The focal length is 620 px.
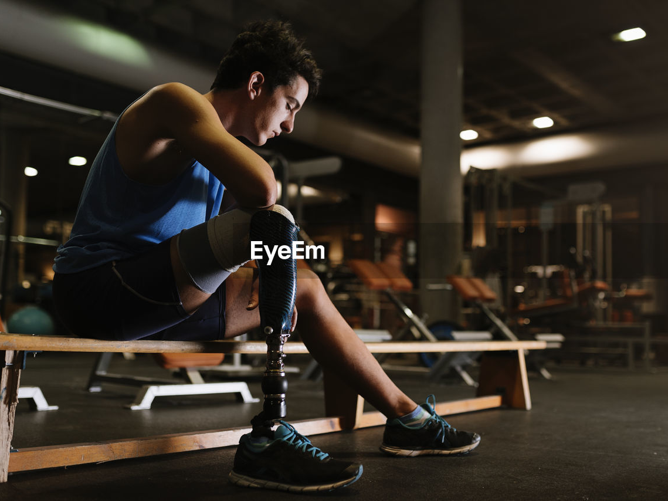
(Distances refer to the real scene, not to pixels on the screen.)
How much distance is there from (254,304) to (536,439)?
108 centimetres

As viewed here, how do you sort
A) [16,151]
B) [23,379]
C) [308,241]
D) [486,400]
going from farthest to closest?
[16,151] → [308,241] → [23,379] → [486,400]

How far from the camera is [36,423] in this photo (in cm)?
201

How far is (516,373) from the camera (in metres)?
2.60

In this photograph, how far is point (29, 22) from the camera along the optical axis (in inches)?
178

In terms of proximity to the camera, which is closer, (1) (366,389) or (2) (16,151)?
(1) (366,389)

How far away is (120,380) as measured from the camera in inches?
115

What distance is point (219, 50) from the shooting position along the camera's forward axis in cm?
688

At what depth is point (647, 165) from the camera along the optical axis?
9375 millimetres

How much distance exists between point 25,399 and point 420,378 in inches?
100

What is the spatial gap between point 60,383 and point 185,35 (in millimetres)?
4061

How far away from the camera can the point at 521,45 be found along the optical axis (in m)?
6.58

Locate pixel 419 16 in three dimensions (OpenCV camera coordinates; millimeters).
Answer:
(876, -2413, 6411)

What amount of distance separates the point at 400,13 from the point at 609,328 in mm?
3678

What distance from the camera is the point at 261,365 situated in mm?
4557

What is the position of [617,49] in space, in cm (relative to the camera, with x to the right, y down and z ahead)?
(314, -222, 685)

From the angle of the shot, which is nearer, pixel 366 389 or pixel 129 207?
pixel 129 207

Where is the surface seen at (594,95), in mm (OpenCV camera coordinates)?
(3447, -2053, 8196)

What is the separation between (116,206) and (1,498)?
1.78ft

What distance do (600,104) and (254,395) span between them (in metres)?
7.21

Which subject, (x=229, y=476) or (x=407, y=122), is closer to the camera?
(x=229, y=476)

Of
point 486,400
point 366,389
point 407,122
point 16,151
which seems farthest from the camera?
point 407,122

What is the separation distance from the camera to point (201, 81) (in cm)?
567
